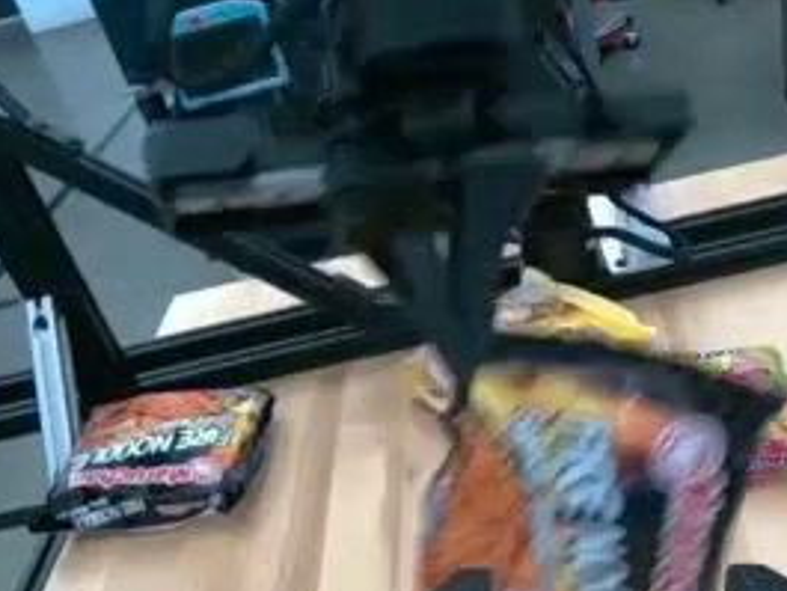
The width across the packet located at (167, 458) works out to 0.125 m.
Along the camera's viewing axis, the packet located at (167, 458) is 0.615 m out.
